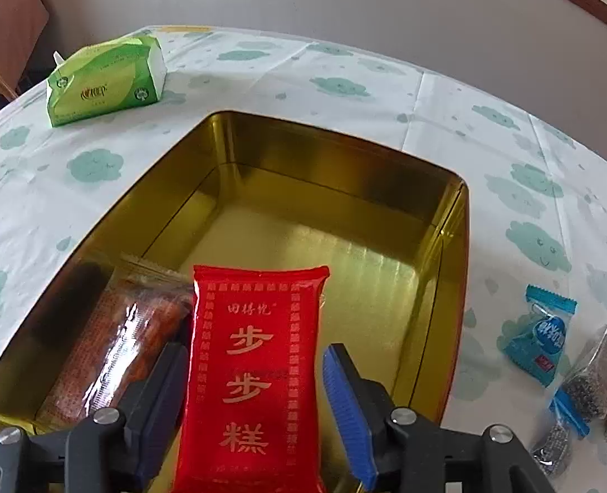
(1) the depth at the surface at (424, 122)?
Solution: From the viewpoint of this photo, the surface at (424, 122) is 32.1 cm away.
(2) which is nearer, the red snack packet at (255, 392) or the gold tin at (444, 231)
Solution: Looking at the red snack packet at (255, 392) and the gold tin at (444, 231), the camera sits closer to the red snack packet.
(3) Report the depth difference of the surface at (94, 20) with respect to the surface at (77, 99).
Solution: The surface at (94, 20) is farther from the camera than the surface at (77, 99) by 98.9 cm.
(4) Which of the surface at (170, 41) and the surface at (298, 351) is the camera farther from?
Solution: Of the surface at (170, 41) and the surface at (298, 351), the one with the larger depth is the surface at (170, 41).
(5) How far are the red snack packet at (255, 392) and the gold tin at (444, 231) from each other?
Solution: Between the red snack packet at (255, 392) and the gold tin at (444, 231), the distance is 15.8 cm.
